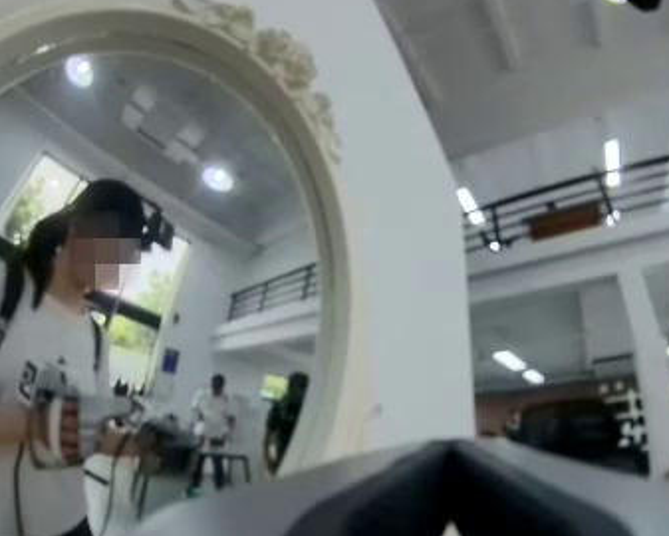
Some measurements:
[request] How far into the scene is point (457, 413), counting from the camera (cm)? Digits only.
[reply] 61.7
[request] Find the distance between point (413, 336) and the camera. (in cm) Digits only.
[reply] 54.2
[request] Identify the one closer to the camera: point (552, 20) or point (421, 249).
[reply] point (421, 249)
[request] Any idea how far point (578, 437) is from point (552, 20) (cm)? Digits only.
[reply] 488.3
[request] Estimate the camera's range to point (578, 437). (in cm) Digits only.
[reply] 60.3
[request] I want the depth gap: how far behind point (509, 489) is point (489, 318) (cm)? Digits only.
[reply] 310.2
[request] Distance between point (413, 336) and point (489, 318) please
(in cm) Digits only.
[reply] 313.3
